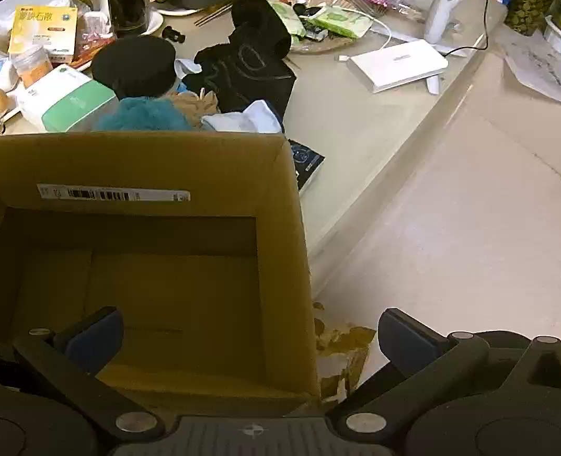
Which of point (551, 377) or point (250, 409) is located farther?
point (250, 409)

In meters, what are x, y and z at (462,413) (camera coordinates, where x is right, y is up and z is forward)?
(0.031, -0.031, 0.056)

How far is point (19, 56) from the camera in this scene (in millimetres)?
446

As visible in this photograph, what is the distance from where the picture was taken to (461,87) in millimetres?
725

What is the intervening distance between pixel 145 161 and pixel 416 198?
941mm

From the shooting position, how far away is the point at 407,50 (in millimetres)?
587

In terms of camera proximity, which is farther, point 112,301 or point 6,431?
point 112,301

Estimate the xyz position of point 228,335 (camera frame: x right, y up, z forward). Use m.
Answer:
(-0.046, -0.096, 0.338)

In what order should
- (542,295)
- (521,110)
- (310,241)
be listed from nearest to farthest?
(310,241) → (542,295) → (521,110)

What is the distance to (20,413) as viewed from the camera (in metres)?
0.047

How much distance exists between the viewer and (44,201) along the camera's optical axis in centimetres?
28.4

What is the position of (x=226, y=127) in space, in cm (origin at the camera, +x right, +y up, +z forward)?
(-5.9, 11.0, 41.5)

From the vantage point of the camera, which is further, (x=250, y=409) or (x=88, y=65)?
(x=88, y=65)

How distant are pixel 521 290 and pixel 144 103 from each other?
104.4 cm

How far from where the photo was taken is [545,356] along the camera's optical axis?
75 millimetres

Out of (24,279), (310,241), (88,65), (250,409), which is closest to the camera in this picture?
(250,409)

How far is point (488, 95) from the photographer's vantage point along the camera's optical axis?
1.191m

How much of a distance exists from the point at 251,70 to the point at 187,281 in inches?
10.76

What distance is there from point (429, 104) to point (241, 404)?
0.560m

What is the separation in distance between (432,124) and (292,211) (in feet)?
1.599

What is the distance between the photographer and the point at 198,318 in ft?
1.129

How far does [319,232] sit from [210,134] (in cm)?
21.0

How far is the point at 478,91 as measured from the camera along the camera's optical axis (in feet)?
3.988
